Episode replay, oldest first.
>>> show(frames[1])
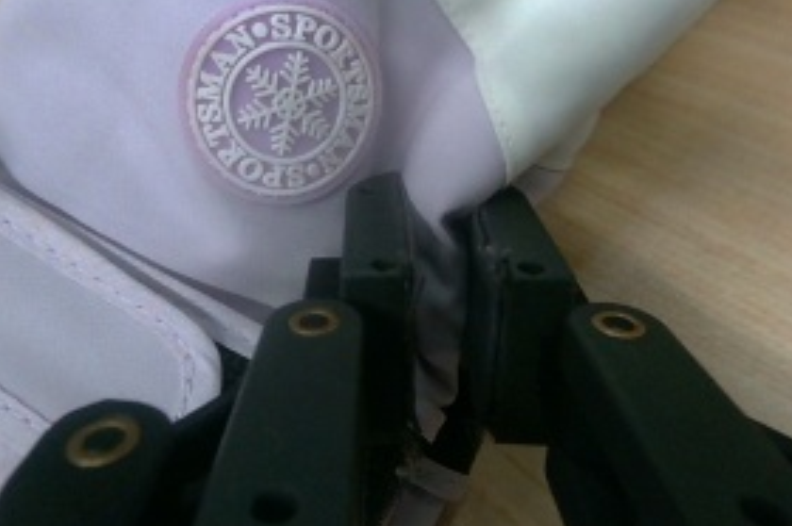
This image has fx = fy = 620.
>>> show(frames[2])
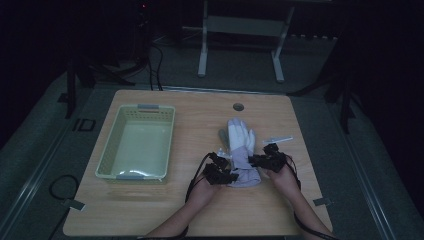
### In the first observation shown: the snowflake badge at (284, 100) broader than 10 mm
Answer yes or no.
Yes

